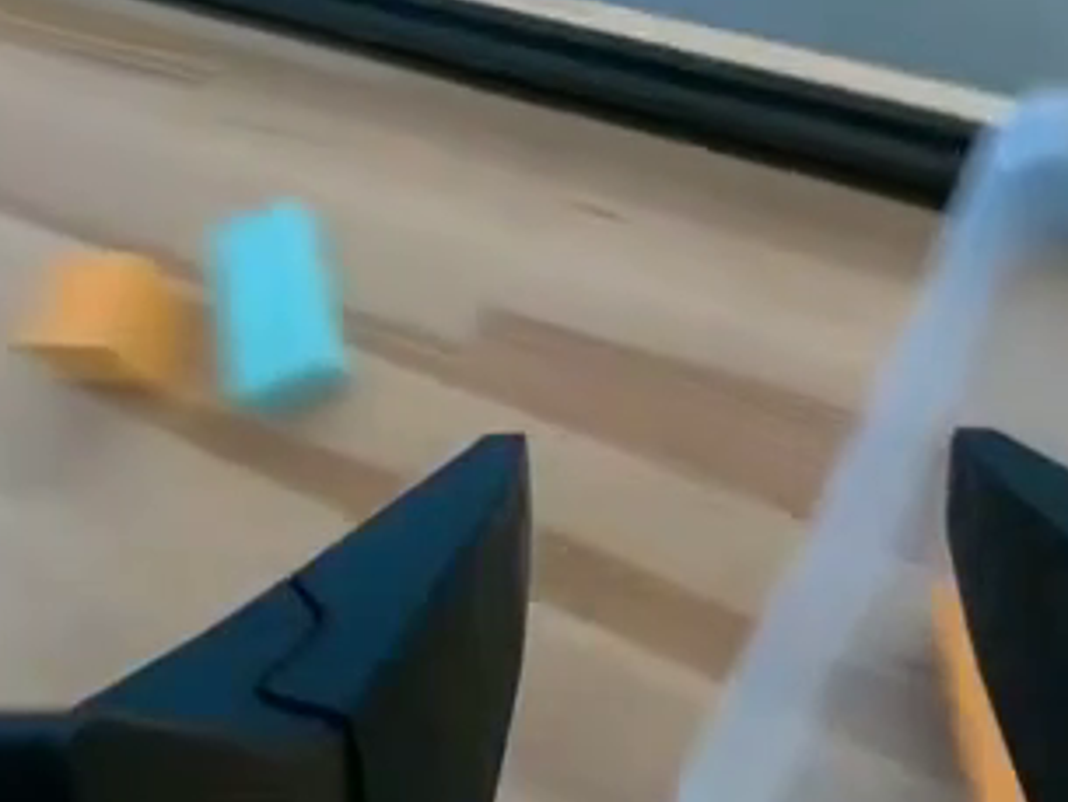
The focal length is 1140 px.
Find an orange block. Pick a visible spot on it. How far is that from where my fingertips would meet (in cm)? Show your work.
Where the fingertips would meet: at (753, 479), depth ≈ 10.9 cm
Orange block: at (106, 330), depth ≈ 32.1 cm
Ahead = object depth - fingertip depth = 32.1 - 10.9 = 21.2 cm
Right of the fingertips ≈ -16.3 cm
Down from the fingertips ≈ -0.6 cm
Total distance = √(ahead² + right² + down²) = √(21.2² + (-16.3)² + (-0.6)²) = 26.7 cm
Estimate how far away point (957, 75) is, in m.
1.413
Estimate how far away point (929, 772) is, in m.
0.255
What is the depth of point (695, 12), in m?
1.543
